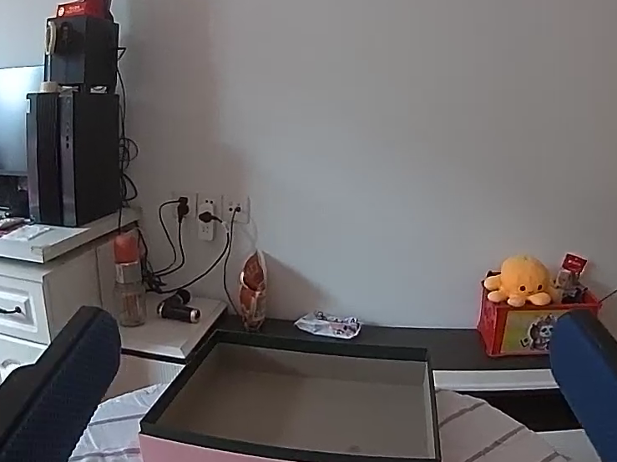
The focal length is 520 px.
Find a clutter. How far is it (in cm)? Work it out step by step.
Pixel: (321, 324)
Opposite edges: (297, 320), (360, 329)
Span in the image = √((360 − 297)² + (329 − 320)²) = 64 px
Real span ≈ 19.4 cm
Depth = focal length × real span / span in the image = 520 × 19.4 / 64 = 157.6 cm
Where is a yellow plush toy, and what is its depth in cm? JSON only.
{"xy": [524, 283], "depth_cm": 130.3}
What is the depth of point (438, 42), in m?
1.475
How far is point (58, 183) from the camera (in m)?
1.255
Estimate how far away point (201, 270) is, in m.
1.575
